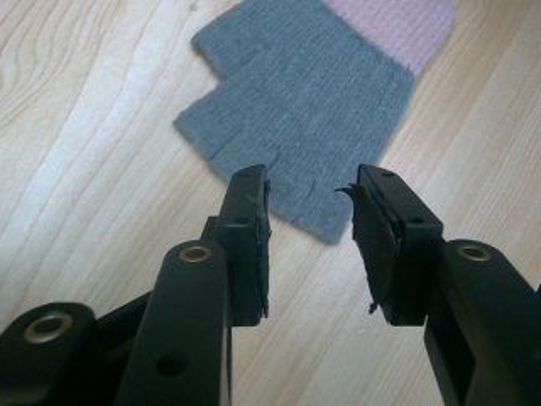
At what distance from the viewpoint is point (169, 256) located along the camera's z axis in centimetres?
7.5

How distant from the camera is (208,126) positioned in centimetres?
17.4

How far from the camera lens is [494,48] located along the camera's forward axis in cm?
20.8

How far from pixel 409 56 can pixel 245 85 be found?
0.286ft

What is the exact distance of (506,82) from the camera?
0.21m

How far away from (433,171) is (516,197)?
51 mm

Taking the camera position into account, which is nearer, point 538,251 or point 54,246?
point 54,246

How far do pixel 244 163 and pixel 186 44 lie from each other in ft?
0.22

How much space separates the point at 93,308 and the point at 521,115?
9.63 inches

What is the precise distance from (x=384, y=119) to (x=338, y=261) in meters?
0.08

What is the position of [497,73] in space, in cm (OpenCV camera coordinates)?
(13.2, -7.5, 20.6)

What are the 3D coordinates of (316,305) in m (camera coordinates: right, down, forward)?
(0.022, 0.048, 0.173)

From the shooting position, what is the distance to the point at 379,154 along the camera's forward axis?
18.7 centimetres

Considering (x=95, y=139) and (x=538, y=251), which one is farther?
(x=538, y=251)

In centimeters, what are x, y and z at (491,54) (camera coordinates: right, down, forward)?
(12.9, -8.7, 20.7)

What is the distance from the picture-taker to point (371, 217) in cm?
9.6

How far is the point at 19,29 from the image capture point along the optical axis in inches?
6.95

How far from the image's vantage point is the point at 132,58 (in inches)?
7.11

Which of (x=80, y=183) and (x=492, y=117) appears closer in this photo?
(x=80, y=183)

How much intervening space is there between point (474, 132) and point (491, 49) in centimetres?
5.4

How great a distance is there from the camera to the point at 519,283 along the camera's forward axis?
0.06 metres
